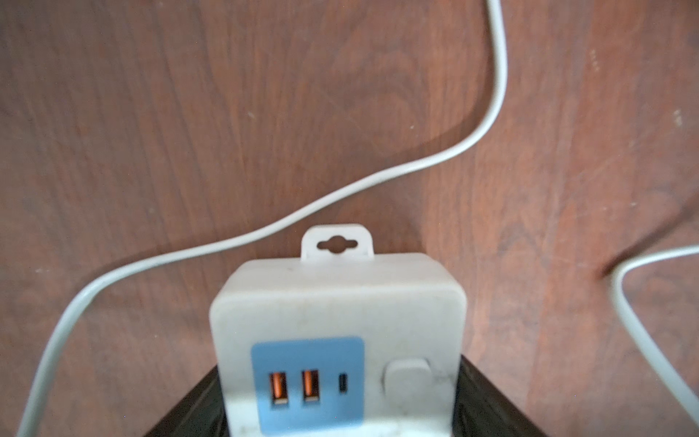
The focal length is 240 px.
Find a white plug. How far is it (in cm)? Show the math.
Location: (338, 331)
Opposite edges: (212, 330), (462, 330)
Size in pixels = 462 - 212 = 250 px
Physical size ≈ 6.9 cm
Distance from the camera = focal length × physical size / size in pixels = 240 × 6.9 / 250 = 6.6 cm
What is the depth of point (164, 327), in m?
0.100
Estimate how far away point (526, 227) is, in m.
0.100
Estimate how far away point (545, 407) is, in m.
0.125
